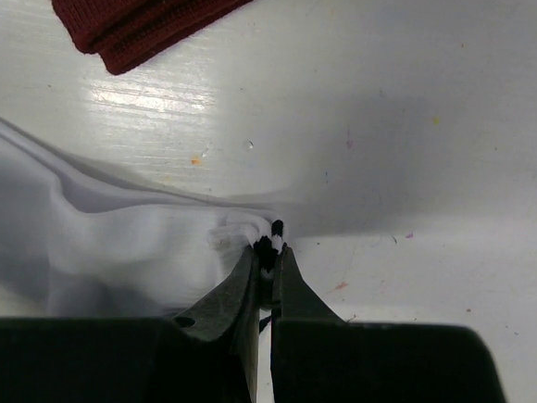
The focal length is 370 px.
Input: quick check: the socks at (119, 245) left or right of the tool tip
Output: left
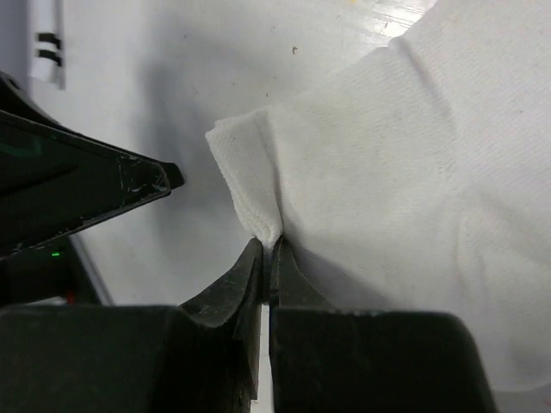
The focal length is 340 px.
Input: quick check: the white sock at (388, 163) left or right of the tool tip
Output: right
